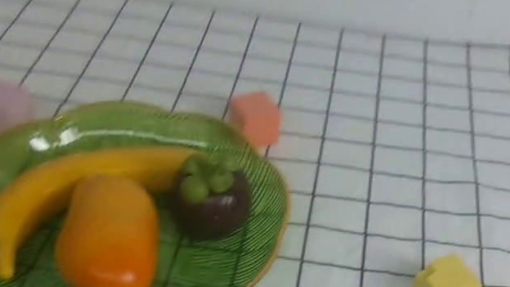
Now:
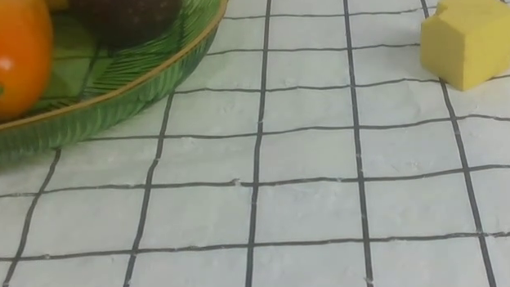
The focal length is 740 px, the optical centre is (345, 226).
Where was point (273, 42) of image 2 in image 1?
[308, 253]
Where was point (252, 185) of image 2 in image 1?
out of view
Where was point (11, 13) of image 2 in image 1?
[131, 237]
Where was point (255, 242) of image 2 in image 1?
out of view
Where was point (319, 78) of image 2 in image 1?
out of view
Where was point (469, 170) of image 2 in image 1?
out of view
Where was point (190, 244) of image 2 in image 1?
out of view
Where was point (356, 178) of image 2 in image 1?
out of view
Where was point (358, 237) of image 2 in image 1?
out of view
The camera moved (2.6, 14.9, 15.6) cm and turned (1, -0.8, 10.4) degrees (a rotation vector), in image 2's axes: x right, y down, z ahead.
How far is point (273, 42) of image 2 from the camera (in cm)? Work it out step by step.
Match in image 1: (308, 253)
Lens distortion: small
Corrected for the turn = (308, 253) rotated by (-1, 0.8, -10.4) degrees = (325, 271)
Shift in y = 271 - 42 = 229 px
Pixels from centre = 271 - 226 = 45 px
Depth = (focal length * move down - pixels from centre * move ahead) / shift = (740 * 14.9 - 45 * 15.6) / 229 = (11026 - 702) / 229 = 10324 / 229 = 45.1 cm
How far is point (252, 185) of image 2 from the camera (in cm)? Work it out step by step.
Match in image 1: out of view, so can't triangulate
Depth ≈ 35.3 cm
